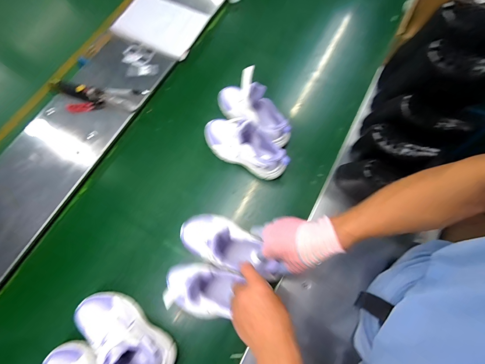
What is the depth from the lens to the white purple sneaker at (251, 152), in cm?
62.1
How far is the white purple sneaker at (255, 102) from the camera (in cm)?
61.9
